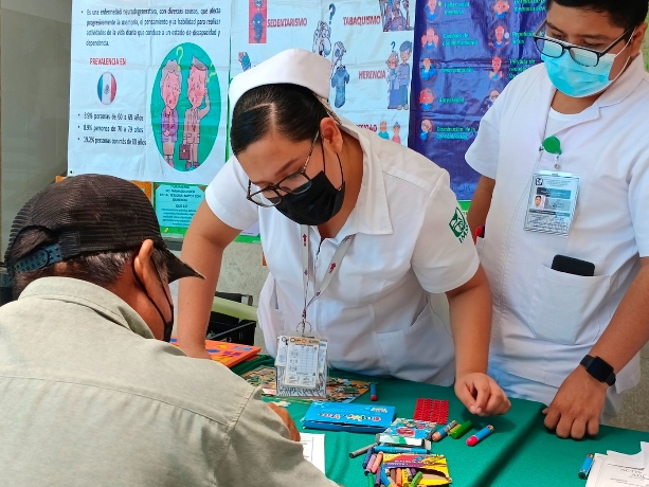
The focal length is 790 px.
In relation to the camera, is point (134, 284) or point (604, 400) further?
point (604, 400)

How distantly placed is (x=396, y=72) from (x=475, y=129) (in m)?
0.39

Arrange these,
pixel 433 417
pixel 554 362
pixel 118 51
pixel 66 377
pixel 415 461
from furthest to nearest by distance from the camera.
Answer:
1. pixel 118 51
2. pixel 554 362
3. pixel 433 417
4. pixel 415 461
5. pixel 66 377

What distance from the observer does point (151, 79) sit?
11.7 feet

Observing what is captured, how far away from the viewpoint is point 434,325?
193cm

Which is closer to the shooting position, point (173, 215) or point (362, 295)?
point (362, 295)

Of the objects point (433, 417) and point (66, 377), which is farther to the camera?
point (433, 417)

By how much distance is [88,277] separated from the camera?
912 mm

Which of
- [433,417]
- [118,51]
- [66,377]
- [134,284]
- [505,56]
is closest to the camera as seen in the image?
[66,377]

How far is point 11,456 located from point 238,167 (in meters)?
1.17

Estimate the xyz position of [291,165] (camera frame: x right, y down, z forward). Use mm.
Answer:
(-65, -154, 1549)

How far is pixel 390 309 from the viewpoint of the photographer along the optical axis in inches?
72.8

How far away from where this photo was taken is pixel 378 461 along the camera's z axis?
136cm

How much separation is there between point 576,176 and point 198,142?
2063 millimetres

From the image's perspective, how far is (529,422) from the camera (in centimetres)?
163

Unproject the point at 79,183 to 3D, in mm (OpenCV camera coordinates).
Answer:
(-298, -73, 949)

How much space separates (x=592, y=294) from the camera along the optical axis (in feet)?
5.96

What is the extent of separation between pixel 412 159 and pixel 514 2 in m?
1.39

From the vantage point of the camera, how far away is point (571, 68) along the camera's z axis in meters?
1.77

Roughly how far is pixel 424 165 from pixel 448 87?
1360mm

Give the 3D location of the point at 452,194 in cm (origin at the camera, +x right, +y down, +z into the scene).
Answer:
(29, -11, 180)

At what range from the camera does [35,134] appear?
16.0 ft

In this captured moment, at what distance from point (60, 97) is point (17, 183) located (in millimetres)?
630
